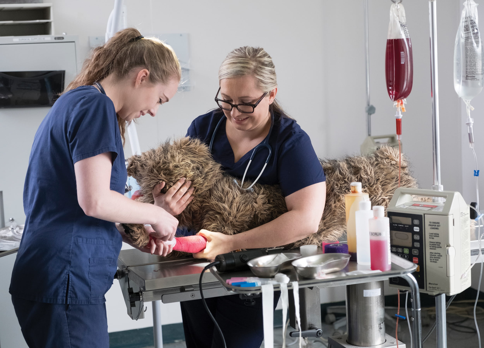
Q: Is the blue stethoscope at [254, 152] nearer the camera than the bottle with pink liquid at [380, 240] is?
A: No.
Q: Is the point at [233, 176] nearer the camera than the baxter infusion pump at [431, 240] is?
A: No.
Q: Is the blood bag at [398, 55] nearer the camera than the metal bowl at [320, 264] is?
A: No.
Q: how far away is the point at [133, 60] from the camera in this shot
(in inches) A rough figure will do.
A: 69 inches.
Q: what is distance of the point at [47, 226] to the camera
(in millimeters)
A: 1651 millimeters.
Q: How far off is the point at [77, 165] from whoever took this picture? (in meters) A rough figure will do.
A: 1.58 meters.
